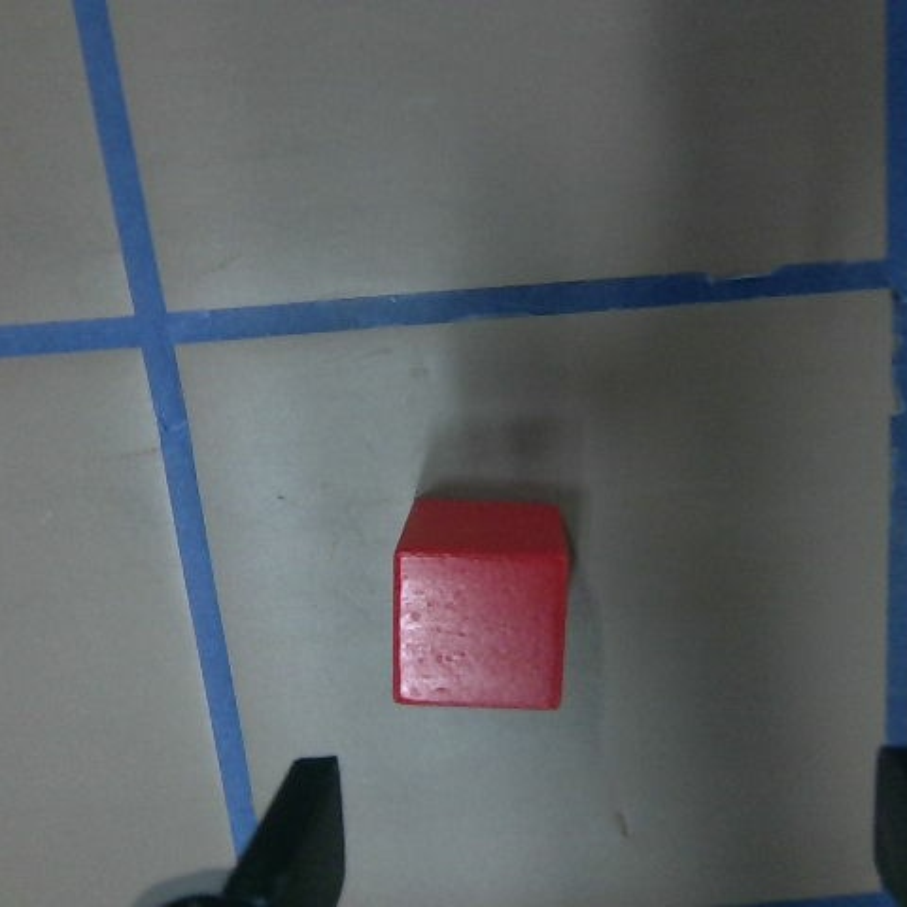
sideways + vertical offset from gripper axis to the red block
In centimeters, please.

Left 2.7 centimeters, then up 0.1 centimeters.

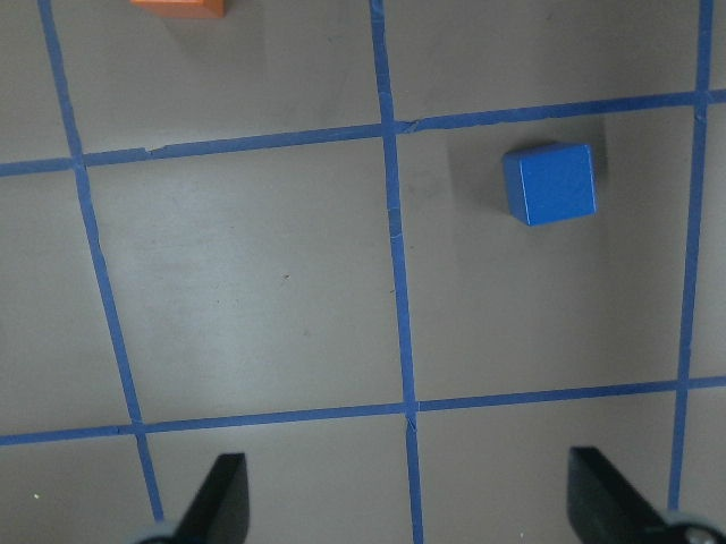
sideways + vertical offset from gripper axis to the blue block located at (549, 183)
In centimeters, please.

Right 11.5 centimeters, then up 9.6 centimeters.

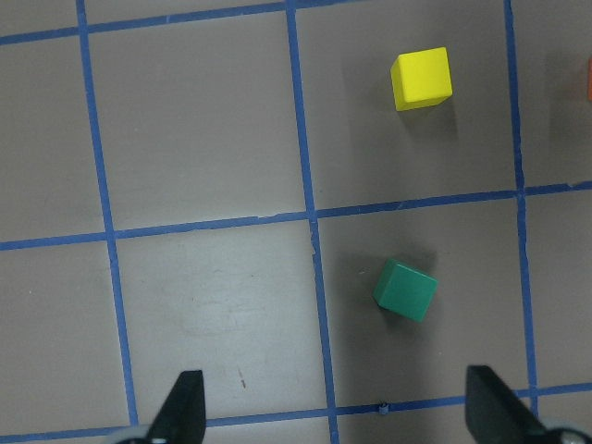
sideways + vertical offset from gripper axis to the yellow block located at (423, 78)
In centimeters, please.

Right 11.4 centimeters, then up 17.5 centimeters.

